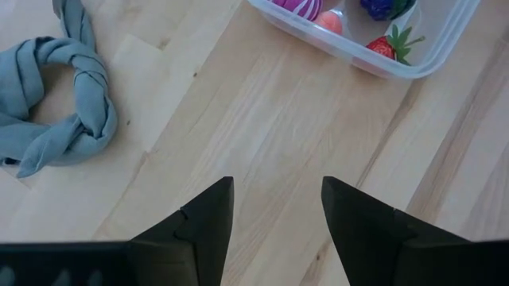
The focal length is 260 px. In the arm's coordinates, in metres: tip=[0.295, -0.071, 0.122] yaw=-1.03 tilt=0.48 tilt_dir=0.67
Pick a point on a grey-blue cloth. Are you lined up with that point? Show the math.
Grey-blue cloth: at (59, 144)
Spot straight below the gripper: (277, 183)
Error right in the picture ~ -0.188 m
Error up in the picture ~ 0.034 m
Picture right, in the arm's axes = (cos(yaw), sin(yaw)) = (cos(-1.03), sin(-1.03)) = (0.515, -0.857)
Picture up, in the arm's axes = (-sin(yaw), cos(yaw)) = (0.857, 0.515)
Move = error right * picture right + error up * picture up = -0.188 * (0.515, -0.857) + 0.034 * (0.857, 0.515) = (-0.068, 0.179) m
New position = tip + move = (0.295, -0.071) + (-0.068, 0.179) = (0.227, 0.108) m
Length of the move = sqrt((-0.068)**2 + 0.179**2) = 0.191 m
Lined up (within 0.02 m)? 0.191 >= 0.02, so no
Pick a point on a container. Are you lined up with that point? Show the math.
Container: at (430, 16)
Spot straight below the gripper: (277, 183)
Error right in the picture ~ 0.148 m
Error up in the picture ~ 0.157 m
Picture right, in the arm's axes = (cos(yaw), sin(yaw)) = (cos(-1.03), sin(-1.03)) = (0.515, -0.857)
Picture up, in the arm's axes = (-sin(yaw), cos(yaw)) = (0.857, 0.515)
Move = error right * picture right + error up * picture up = 0.148 * (0.515, -0.857) + 0.157 * (0.857, 0.515) = (0.211, -0.046) m
New position = tip + move = (0.295, -0.071) + (0.211, -0.046) = (0.506, -0.117) m
Length of the move = sqrt(0.211**2 + (-0.046)**2) = 0.216 m
Lined up (within 0.02 m)? 0.216 >= 0.02, so no
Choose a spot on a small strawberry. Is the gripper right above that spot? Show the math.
Small strawberry: at (391, 46)
Spot straight below the gripper: (277, 183)
Error right in the picture ~ 0.096 m
Error up in the picture ~ 0.114 m
Picture right, in the arm's axes = (cos(yaw), sin(yaw)) = (cos(-1.03), sin(-1.03)) = (0.515, -0.857)
Picture up, in the arm's axes = (-sin(yaw), cos(yaw)) = (0.857, 0.515)
Move = error right * picture right + error up * picture up = 0.096 * (0.515, -0.857) + 0.114 * (0.857, 0.515) = (0.147, -0.024) m
New position = tip + move = (0.295, -0.071) + (0.147, -0.024) = (0.442, -0.095) m
Length of the move = sqrt(0.147**2 + (-0.024)**2) = 0.149 m
Lined up (within 0.02 m)? 0.149 >= 0.02, so no
